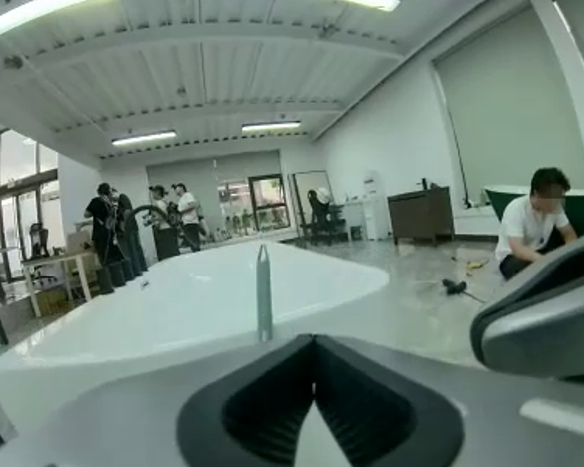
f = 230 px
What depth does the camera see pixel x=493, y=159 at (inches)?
82.2 inches
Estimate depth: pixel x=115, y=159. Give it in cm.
423.0 centimetres
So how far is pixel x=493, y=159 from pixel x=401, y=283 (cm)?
194.6 centimetres
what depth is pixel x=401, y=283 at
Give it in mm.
1787 millimetres
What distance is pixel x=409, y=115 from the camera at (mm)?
2944 millimetres
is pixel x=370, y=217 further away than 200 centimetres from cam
yes
